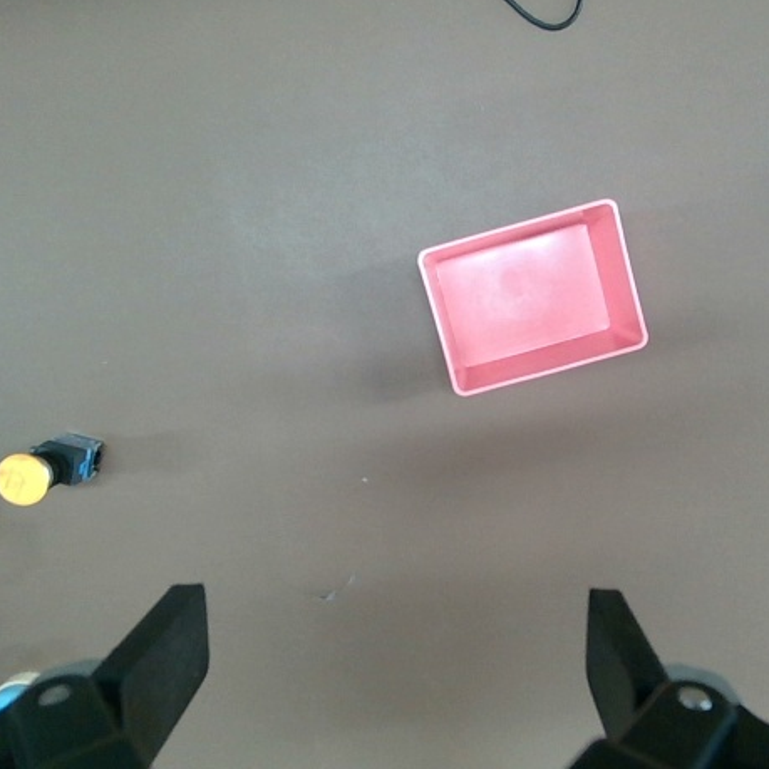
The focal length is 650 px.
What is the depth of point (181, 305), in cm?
53.1
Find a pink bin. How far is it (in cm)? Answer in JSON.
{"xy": [533, 299], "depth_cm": 52.6}
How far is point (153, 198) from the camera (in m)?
0.52
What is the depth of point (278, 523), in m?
0.56
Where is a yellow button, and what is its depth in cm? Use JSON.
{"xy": [24, 474], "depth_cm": 47.1}
